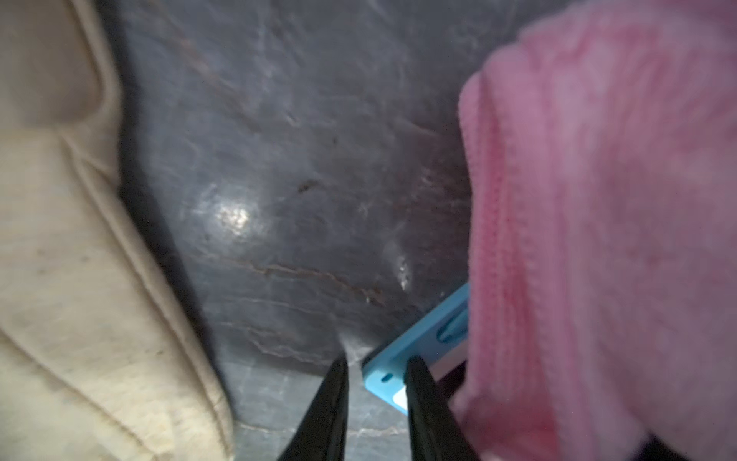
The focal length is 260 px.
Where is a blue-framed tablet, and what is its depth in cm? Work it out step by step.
Pixel: (436, 337)
Edges: (410, 328), (448, 372)
Span in the image = √((448 − 410)² + (372 − 328)²) = 58 px
True span ≈ 2.2 cm
Depth = focal length × true span ÷ span in the image = 260 × 2.2 ÷ 58 = 9.9 cm
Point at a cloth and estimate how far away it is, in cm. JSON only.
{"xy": [111, 389], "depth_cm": 7.6}
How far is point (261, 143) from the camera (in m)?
0.064
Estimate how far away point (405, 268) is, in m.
0.085
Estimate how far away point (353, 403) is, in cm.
10.8
